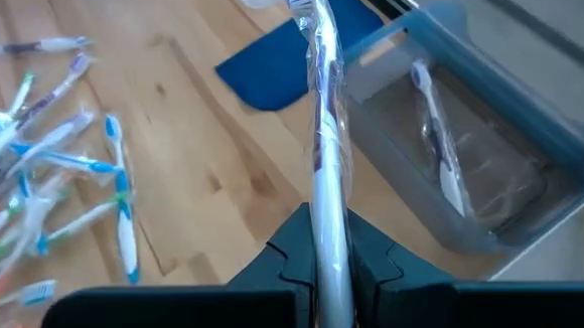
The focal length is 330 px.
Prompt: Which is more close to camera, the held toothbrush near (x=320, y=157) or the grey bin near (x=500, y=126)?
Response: The held toothbrush.

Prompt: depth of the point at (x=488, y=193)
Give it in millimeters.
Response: Around 292 mm.

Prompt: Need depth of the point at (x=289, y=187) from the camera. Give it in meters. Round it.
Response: Around 0.32 m.

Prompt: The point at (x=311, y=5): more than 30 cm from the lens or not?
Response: No.

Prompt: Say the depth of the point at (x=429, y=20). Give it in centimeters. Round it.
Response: Around 29 cm.

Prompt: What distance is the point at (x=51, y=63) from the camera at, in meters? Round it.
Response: Around 0.43 m.

